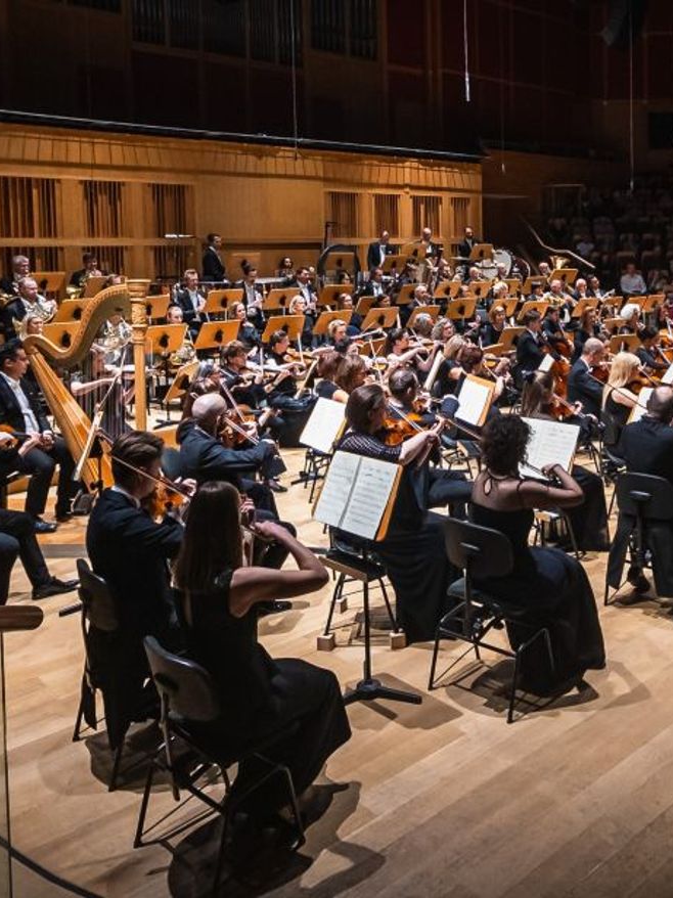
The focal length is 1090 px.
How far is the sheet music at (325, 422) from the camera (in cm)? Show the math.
Edges: (336, 400), (313, 450)
Real span ≈ 32.3 cm
Apparent span = √((336 − 313)² + (450 − 400)²) = 55 px
Distance = focal length × real span / apparent span = 1090 × 32.3 / 55 = 640.1 cm
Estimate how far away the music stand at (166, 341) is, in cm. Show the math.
Edges: (146, 339), (187, 340)
Real span ≈ 37.1 cm
Apparent span = √((187 − 146)² + (340 − 339)²) = 41 px
Distance = focal length × real span / apparent span = 1090 × 37.1 / 41 = 986.3 cm
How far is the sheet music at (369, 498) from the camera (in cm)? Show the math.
Edges: (379, 460), (360, 536)
Real span ≈ 33.6 cm
Apparent span = √((379 − 360)² + (536 − 460)²) = 78 px
Distance = focal length × real span / apparent span = 1090 × 33.6 / 78 = 469.5 cm
